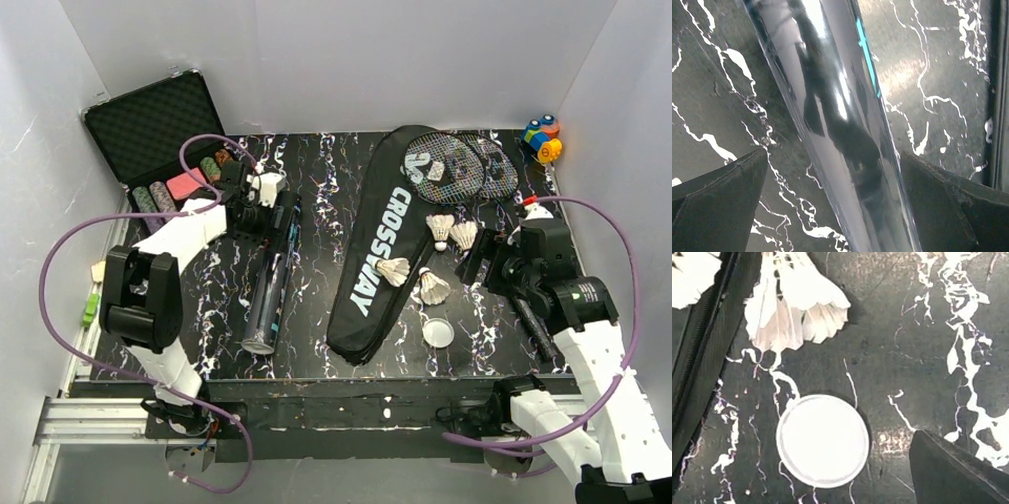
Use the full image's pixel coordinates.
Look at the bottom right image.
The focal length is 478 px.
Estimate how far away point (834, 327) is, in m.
0.321
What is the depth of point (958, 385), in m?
0.303
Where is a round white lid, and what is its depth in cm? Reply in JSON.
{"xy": [822, 441], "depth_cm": 33.7}
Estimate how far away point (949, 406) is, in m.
0.307
